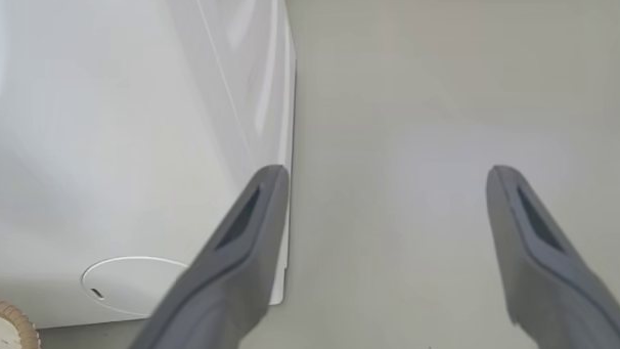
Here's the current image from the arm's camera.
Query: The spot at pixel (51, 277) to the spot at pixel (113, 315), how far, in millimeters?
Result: 84 millimeters.
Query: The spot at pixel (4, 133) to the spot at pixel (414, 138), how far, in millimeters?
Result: 453 millimeters.
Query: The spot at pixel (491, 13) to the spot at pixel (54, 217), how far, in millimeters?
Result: 697 millimeters.
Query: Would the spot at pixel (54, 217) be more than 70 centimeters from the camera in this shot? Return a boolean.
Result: False
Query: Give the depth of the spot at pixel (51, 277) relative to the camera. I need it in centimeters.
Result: 47.4 centimeters.
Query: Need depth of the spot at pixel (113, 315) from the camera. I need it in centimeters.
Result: 53.4 centimeters.
